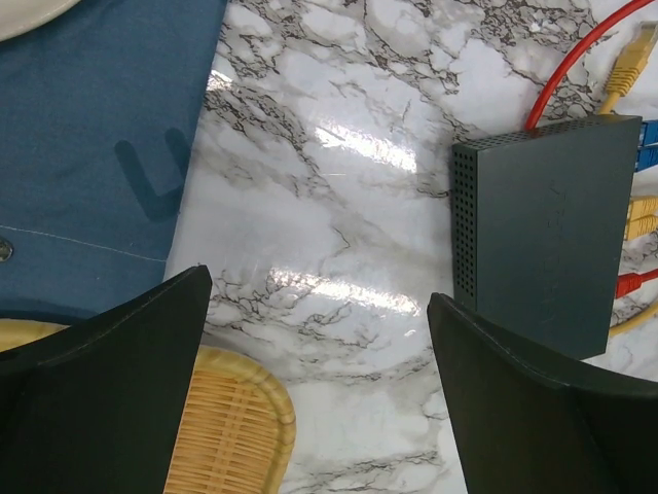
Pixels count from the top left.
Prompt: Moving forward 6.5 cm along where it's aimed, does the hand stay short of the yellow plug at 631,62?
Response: Yes

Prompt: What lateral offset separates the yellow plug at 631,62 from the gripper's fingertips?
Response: Right 0.182 m

